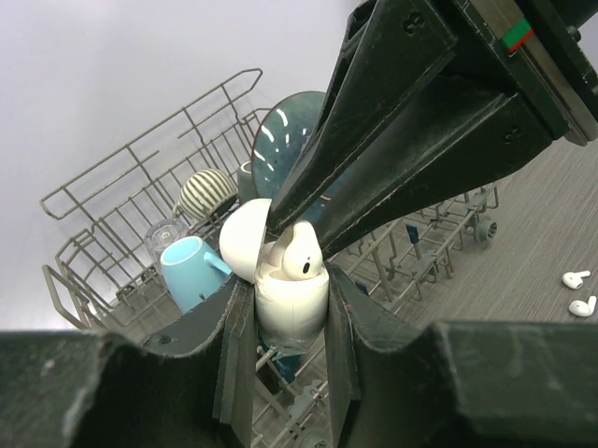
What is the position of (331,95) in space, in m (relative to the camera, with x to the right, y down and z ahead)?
(0.012, -0.049, 0.138)

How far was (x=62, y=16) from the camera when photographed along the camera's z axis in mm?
517

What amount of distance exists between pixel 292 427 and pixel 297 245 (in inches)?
10.44

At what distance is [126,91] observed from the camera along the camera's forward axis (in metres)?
0.60

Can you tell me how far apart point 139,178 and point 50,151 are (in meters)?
0.14

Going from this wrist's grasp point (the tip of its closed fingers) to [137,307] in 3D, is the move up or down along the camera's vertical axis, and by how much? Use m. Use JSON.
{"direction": "down", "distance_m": 0.117}

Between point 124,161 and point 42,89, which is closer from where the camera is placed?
point 42,89

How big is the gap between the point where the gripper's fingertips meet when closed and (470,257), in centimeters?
38.9

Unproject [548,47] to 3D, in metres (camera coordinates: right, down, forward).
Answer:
(0.065, -0.047, 0.095)

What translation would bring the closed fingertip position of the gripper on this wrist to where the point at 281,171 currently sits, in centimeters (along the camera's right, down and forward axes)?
(-2.0, -8.7, 31.1)

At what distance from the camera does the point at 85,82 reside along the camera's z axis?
55.7 cm

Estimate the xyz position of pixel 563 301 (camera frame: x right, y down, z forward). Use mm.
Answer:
(279, 80, 384)

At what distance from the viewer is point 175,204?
0.65 m

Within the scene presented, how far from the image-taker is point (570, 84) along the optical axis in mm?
101

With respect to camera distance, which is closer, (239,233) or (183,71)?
(239,233)

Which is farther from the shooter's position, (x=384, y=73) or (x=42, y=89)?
(x=42, y=89)

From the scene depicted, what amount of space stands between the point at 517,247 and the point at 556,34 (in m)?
0.43

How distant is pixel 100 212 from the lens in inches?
24.43

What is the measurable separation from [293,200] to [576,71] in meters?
0.09

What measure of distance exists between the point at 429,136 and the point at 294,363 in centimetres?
32.9

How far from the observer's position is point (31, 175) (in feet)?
1.80

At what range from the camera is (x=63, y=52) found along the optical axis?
1.738ft

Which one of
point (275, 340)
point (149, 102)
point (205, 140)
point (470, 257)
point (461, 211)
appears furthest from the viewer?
point (205, 140)

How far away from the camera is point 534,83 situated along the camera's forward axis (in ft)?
0.32

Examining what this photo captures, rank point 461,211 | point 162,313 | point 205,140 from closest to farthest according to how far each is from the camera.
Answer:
point 461,211
point 162,313
point 205,140

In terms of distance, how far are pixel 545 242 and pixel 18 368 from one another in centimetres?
53.0

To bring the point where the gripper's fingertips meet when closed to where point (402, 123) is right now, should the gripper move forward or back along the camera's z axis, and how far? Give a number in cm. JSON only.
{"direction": "back", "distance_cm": 2.8}
